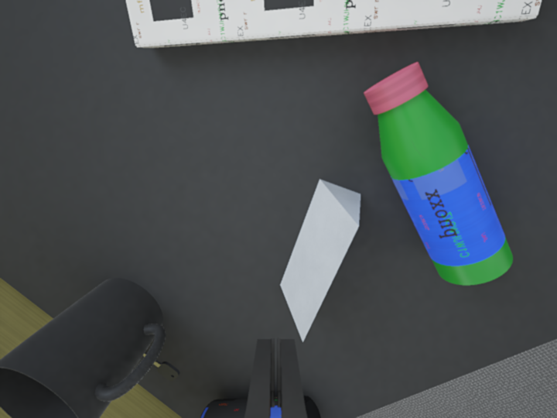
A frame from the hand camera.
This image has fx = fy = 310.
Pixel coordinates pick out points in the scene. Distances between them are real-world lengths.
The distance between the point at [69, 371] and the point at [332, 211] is 23.3cm.
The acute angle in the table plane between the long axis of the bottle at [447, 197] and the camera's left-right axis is 58 degrees.
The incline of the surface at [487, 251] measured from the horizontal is 23 degrees.
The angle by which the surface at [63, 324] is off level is 87 degrees.
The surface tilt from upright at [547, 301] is 90 degrees.
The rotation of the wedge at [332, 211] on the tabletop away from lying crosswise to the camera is 74 degrees.
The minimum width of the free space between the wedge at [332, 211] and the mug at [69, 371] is 12.2cm.
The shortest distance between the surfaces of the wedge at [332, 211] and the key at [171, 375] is 20.0cm.
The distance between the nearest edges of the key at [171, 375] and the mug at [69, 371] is 2.7cm.
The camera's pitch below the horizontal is 61 degrees.
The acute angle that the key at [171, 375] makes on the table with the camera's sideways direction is 38 degrees.
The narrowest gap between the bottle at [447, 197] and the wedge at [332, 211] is 2.5cm.
